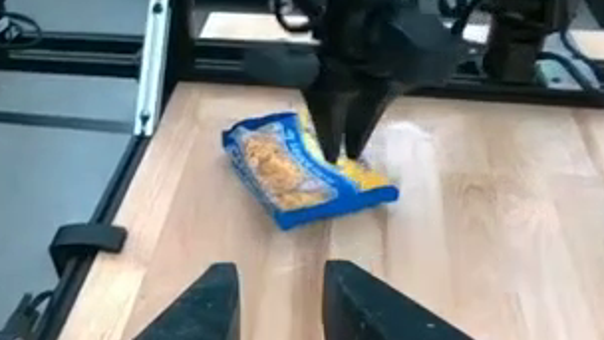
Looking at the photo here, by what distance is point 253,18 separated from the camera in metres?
0.843

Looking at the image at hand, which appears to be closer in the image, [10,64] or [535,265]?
[535,265]

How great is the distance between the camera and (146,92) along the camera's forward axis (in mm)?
645

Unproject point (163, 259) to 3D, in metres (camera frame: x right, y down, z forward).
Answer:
(-0.111, 0.071, 0.501)

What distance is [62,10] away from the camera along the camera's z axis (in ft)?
9.221

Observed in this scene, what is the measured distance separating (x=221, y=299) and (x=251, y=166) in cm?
47.8

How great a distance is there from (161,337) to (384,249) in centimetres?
45.9

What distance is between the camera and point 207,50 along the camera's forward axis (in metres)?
0.747

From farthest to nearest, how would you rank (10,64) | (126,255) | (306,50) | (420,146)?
1. (10,64)
2. (420,146)
3. (126,255)
4. (306,50)

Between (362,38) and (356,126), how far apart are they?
8.4 cm

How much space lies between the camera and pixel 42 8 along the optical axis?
2.829m

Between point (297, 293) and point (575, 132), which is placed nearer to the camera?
point (297, 293)

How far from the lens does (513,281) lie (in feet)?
1.648

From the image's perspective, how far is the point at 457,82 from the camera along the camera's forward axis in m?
0.703

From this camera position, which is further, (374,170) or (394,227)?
(374,170)

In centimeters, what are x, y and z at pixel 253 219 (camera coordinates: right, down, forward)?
(-4.3, 4.2, 54.4)

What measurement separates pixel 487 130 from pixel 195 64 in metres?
0.317

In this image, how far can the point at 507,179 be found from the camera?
23.68 inches

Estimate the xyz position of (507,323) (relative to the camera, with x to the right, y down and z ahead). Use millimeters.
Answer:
(141, 107, 471)

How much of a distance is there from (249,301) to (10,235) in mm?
1458

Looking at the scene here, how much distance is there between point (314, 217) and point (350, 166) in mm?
63

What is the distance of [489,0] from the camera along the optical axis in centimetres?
66.0

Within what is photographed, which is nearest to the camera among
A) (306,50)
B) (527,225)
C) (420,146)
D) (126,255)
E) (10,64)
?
(306,50)
